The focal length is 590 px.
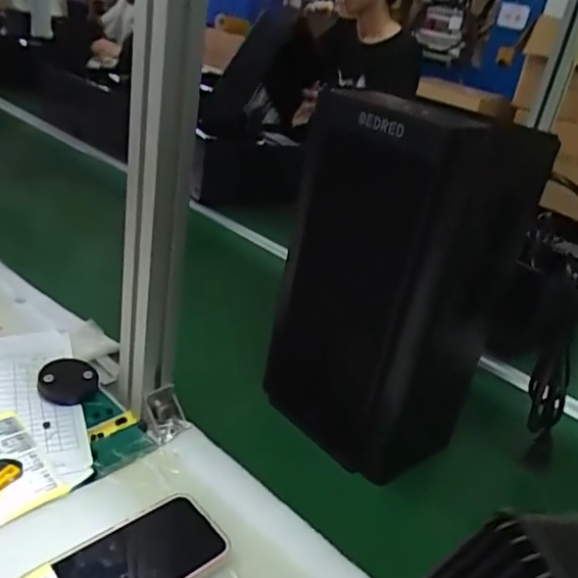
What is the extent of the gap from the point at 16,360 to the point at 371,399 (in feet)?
1.260

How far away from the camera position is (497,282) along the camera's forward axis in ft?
1.865

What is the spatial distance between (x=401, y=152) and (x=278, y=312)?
234 mm

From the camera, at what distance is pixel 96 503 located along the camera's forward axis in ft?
1.619

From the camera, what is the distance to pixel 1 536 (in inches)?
18.21

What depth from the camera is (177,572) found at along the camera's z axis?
442 millimetres

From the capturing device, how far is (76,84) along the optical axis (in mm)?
1496

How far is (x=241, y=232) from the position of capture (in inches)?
45.09

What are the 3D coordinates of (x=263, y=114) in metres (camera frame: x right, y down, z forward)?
(-0.057, -0.396, 1.341)

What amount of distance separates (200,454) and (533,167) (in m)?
0.391

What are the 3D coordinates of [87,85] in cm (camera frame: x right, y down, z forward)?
(-52.1, -52.7, 152.4)

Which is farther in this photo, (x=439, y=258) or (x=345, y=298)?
(x=345, y=298)

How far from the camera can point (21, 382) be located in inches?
24.38

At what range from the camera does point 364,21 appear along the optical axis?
5.731ft

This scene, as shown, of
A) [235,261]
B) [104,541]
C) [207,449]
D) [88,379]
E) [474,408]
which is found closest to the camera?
[104,541]

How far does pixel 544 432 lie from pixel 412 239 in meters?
0.271

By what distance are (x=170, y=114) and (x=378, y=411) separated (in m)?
0.348

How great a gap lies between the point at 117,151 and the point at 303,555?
150.8 centimetres

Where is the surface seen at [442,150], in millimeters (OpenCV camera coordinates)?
(117, -105, 449)

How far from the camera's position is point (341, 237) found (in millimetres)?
562

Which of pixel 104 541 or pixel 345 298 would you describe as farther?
pixel 345 298

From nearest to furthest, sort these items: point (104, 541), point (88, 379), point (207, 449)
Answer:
point (104, 541)
point (207, 449)
point (88, 379)

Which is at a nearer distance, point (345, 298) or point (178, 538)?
point (178, 538)
